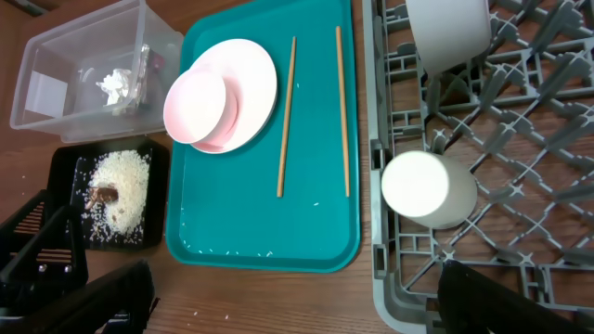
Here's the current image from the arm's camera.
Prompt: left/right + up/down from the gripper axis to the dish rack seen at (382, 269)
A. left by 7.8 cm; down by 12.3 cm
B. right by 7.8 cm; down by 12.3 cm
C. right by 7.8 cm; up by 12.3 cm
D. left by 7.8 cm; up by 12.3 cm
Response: B.

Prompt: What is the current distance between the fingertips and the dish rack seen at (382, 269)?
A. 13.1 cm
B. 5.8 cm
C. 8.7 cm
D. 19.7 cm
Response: D.

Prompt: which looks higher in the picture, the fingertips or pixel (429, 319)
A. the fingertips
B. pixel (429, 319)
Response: A.

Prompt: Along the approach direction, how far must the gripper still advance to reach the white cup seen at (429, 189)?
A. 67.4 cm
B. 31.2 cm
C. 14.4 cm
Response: C.

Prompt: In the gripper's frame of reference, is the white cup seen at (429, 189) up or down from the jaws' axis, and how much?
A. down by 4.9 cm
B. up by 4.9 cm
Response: A.

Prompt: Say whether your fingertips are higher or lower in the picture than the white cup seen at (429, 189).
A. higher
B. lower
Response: B.

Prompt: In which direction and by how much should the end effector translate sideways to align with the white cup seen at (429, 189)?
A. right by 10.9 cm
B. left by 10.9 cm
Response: A.

